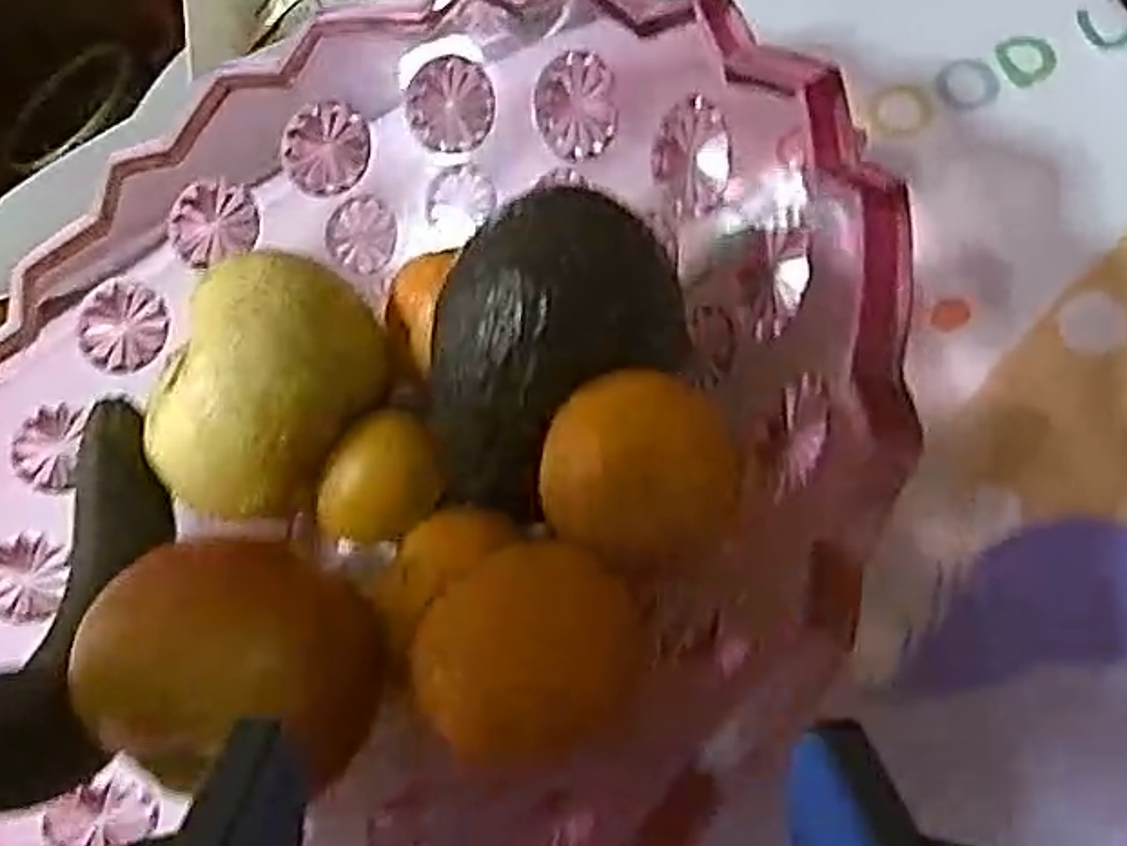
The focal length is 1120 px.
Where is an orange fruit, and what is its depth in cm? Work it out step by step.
Position in the image: (636, 460)
Edges: (541, 469), (741, 469)
Span in pixels = 741 - 541 = 200 px
Physical span: about 3.9 cm
Distance from the camera = focal length * physical span / span in pixels = 1120 * 3.9 / 200 = 21.8 cm
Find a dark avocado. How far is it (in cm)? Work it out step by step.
Position in the image: (565, 289)
Edges: (438, 443), (648, 229)
Span in pixels = sqrt((648 - 438)^2 + (443 - 229)^2) = 300 px
Physical span: about 6.8 cm
Distance from the camera = focal length * physical span / span in pixels = 1120 * 6.8 / 300 = 25.4 cm
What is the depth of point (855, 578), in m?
0.173
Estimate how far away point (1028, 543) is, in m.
0.231
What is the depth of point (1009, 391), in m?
0.249
